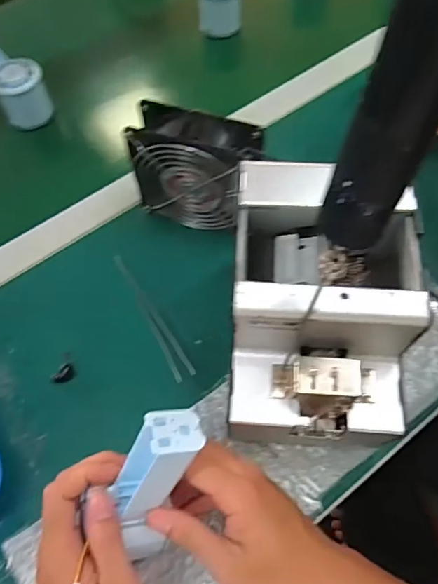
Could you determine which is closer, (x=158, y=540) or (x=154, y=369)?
(x=158, y=540)

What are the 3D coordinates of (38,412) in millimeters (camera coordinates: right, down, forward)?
(-158, 106, 420)

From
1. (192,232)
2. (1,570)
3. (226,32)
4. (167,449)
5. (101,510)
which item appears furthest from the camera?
(226,32)

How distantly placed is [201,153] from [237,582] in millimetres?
321

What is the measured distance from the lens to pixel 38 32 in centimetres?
77.8

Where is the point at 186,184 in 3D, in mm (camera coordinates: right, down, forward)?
(-30, -100, 442)

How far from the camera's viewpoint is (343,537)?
39.66 inches

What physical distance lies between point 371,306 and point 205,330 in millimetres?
188

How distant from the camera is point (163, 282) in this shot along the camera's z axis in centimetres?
46.9

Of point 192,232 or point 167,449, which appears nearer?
point 167,449

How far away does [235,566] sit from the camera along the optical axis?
0.981ft

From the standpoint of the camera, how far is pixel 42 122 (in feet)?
1.962

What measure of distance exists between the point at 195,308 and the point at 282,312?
0.173m

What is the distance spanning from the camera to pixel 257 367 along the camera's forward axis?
0.349 meters

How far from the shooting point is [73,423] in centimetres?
41.7

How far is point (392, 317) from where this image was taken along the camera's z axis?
299 millimetres

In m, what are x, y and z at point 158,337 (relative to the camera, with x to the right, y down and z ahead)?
(-0.056, 0.042, 0.441)

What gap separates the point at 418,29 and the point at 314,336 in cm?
22.0

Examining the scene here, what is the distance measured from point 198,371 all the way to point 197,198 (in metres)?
0.164

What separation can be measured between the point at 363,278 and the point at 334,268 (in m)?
0.152

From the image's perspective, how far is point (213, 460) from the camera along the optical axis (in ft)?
1.078

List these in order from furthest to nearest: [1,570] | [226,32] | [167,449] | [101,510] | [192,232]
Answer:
[226,32]
[192,232]
[1,570]
[101,510]
[167,449]

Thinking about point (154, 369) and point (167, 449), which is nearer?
point (167, 449)
